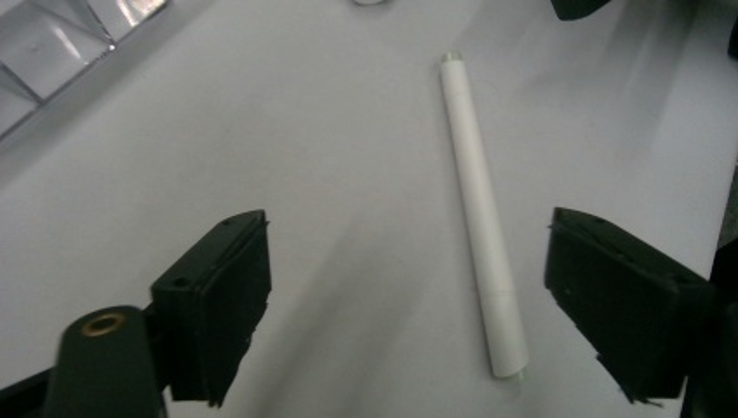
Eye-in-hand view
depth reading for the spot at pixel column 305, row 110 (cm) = 17.4
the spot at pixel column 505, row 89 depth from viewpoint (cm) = 18.8
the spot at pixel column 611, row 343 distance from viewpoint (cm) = 7.4
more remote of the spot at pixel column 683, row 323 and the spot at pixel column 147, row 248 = spot at pixel column 147, row 248
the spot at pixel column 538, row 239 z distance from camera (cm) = 15.6
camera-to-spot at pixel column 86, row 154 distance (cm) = 15.7
